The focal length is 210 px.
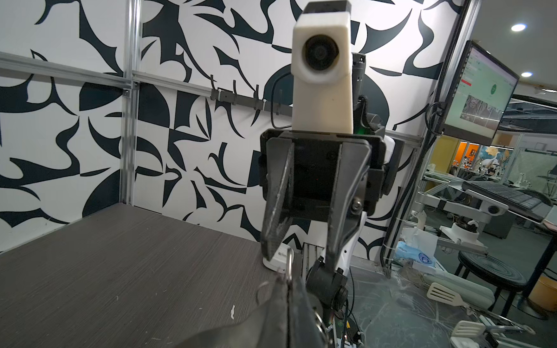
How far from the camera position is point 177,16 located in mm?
718

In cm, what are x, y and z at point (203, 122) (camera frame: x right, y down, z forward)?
(-27.3, -17.8, 78.3)

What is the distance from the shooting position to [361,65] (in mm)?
202

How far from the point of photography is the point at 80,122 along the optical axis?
26.17 inches

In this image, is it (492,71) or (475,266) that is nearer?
(492,71)

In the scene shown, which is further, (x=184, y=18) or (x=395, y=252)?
(x=395, y=252)

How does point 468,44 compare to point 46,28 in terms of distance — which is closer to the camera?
point 468,44

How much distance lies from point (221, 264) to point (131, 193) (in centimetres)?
52.1

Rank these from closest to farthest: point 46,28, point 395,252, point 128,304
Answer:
point 128,304 < point 46,28 < point 395,252

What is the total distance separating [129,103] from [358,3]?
83.4 centimetres

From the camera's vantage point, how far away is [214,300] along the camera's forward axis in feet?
1.69

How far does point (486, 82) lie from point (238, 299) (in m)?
0.84

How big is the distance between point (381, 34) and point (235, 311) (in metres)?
0.82

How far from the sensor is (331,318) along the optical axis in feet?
1.41

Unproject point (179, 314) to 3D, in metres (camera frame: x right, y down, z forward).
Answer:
(-0.211, 0.281, 0.470)

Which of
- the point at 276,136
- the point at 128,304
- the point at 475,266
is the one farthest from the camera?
the point at 475,266

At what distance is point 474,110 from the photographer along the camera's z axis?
56.0 centimetres

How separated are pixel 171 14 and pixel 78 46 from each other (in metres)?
0.28

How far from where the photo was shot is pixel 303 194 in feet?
0.58

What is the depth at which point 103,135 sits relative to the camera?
74.3cm

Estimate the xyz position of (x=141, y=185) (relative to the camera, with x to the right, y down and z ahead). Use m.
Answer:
(-0.548, 0.042, 0.878)

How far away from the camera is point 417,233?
0.82 metres

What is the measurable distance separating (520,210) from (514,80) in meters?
0.42
